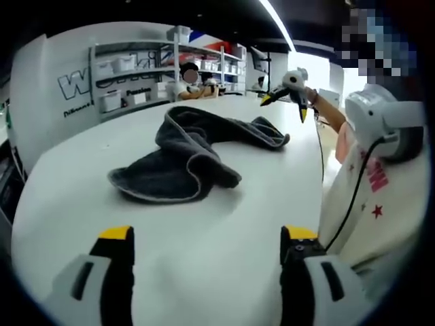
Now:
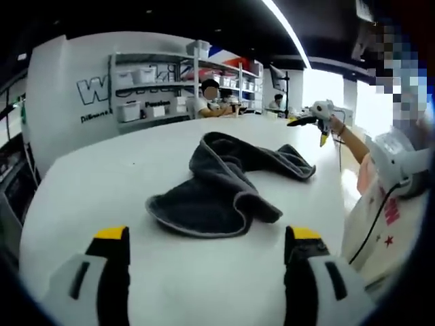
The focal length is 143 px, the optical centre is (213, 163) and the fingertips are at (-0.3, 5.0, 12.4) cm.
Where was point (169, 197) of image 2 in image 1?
[133, 168]
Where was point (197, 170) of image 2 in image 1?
[160, 142]
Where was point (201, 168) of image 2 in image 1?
[164, 139]
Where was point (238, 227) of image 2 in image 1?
[194, 191]
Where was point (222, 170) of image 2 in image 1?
[182, 139]
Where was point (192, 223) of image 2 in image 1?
[150, 190]
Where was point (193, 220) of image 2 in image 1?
[152, 187]
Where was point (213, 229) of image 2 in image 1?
[170, 195]
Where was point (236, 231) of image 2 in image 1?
[192, 196]
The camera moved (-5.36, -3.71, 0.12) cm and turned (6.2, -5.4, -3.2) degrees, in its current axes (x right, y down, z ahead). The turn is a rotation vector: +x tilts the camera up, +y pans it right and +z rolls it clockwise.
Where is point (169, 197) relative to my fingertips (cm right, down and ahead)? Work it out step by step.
Match in image 1: (133, 168)
Lens distortion: too large to triangulate
Depth ≈ 26.7 cm
Right of the camera ≈ -8.6 cm
Down from the camera ≈ 6.8 cm
From the fingertips = (right, down, depth) − fingertips = (-8.6, 6.8, 26.7) − (-0.3, 5.0, 12.4) = (-8.3, 1.8, 14.3) cm
If I closed now, would that point be between the fingertips? no
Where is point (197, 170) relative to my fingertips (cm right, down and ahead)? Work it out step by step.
Match in image 1: (160, 142)
Lens distortion: too large to triangulate
Depth ≈ 32.7 cm
Right of the camera ≈ -3.7 cm
Down from the camera ≈ 1.8 cm
From the fingertips = (right, down, depth) − fingertips = (-3.7, 1.8, 32.7) − (-0.3, 5.0, 12.4) = (-3.4, -3.2, 20.3) cm
If I closed now, would that point be between the fingertips? no
